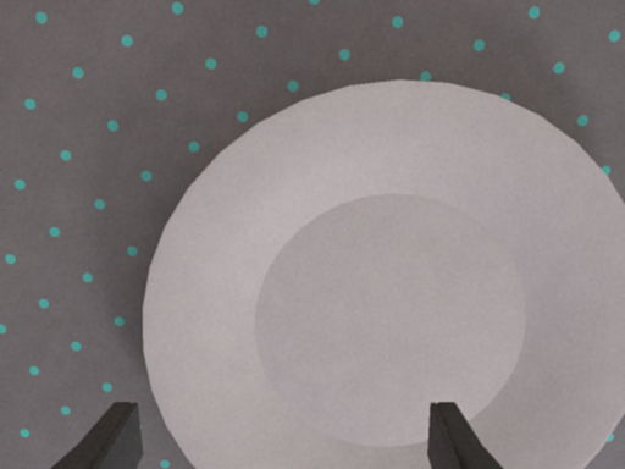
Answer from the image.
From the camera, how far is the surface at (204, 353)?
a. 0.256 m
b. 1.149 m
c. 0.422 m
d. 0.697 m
a

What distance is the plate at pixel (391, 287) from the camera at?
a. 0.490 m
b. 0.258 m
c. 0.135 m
b

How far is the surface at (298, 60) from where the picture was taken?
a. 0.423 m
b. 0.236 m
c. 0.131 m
b

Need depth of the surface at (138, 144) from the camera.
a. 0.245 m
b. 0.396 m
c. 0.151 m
a

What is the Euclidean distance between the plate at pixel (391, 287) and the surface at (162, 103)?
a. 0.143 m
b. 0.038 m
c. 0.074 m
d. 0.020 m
a

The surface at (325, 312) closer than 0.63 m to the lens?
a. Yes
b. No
a

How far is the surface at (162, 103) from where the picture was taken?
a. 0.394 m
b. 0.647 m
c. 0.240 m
c

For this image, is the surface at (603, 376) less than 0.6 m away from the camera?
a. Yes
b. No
a

